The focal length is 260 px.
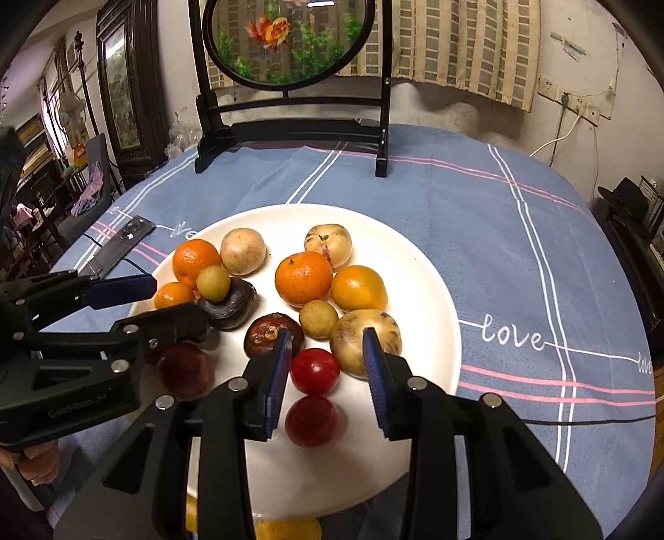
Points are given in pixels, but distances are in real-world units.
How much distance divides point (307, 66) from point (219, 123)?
0.228 metres

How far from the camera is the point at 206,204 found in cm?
31.4

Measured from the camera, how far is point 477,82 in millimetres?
540

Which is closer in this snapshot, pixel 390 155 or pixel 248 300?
pixel 248 300

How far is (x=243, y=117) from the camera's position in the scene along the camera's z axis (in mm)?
1063

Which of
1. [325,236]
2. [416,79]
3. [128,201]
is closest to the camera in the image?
[325,236]

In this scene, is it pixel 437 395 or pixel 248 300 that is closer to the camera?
pixel 437 395

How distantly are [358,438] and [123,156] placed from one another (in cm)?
199.2

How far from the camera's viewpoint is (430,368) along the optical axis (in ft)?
0.475

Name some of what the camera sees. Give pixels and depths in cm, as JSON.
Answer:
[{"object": "red tomato", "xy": [314, 370], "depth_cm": 13.8}]

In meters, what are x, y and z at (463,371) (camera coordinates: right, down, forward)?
(0.098, 0.073, 0.157)

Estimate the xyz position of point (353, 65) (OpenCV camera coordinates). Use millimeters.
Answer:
(85, -701, 657)

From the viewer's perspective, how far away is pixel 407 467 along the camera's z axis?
0.097 meters

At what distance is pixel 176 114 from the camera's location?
1.122 meters

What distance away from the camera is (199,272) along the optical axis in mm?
188

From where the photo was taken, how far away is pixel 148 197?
353mm

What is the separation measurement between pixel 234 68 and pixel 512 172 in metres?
0.527

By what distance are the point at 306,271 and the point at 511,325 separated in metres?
0.177
